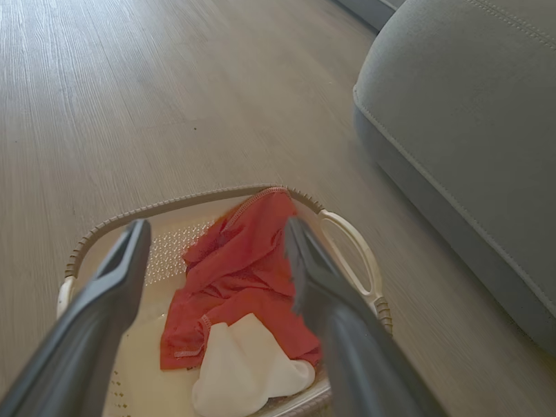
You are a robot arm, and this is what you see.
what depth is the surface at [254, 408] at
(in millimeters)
352 millimeters
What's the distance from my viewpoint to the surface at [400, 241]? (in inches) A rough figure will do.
25 inches
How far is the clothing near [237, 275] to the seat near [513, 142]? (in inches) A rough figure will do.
15 inches
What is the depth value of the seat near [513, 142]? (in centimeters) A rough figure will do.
45 centimeters
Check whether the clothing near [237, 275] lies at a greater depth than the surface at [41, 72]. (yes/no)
no
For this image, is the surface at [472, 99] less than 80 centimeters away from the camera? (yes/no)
yes
